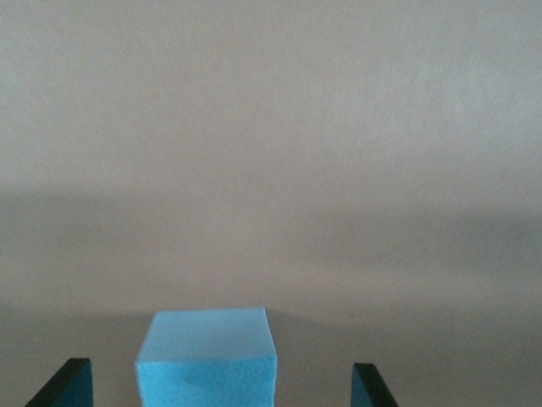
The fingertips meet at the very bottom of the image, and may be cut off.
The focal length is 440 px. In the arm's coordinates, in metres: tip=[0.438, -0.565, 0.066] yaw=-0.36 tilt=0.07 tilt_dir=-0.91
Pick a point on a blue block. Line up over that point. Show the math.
Blue block: at (207, 398)
Where the gripper would land: (222, 370)
Error right in the picture ≈ -0.007 m
Error up in the picture ≈ -0.012 m
Picture right, in the arm's axes = (cos(yaw), sin(yaw)) = (cos(-0.36), sin(-0.36)) = (0.936, -0.352)
Picture up, in the arm's axes = (-sin(yaw), cos(yaw)) = (0.352, 0.936)
Move = error right * picture right + error up * picture up = -0.007 * (0.936, -0.352) + (-0.012) * (0.352, 0.936) = (-0.011, -0.009) m
Goal = tip + move = (0.438, -0.565) + (-0.011, -0.009) = (0.427, -0.574) m
Length of the move = sqrt((-0.011)^2 + (-0.009)^2) = 0.014 m
Lined up before moving (within 0.02 m)? 0.014 < 0.02, so yes
